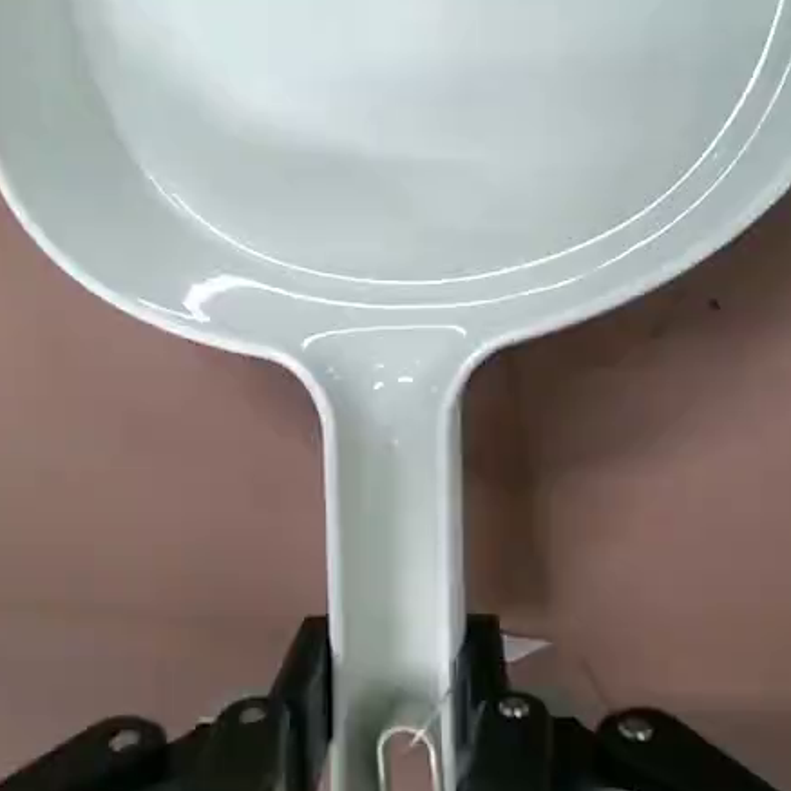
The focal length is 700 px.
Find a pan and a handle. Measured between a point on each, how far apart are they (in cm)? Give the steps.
Pan: at (362, 174), depth ≈ 21.2 cm
Handle: at (391, 382), depth ≈ 16.1 cm
Offset in the image plane ≈ 6.5 cm
Depth offset = 21.2 − 16.1 = 5.1 cm
Total distance = √(offset in the image plane² + depth offset²) = √(6.5² + 5.1²) = 8.3 cm
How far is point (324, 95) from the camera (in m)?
0.211
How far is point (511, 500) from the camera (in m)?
0.216
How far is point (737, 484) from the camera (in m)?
0.203
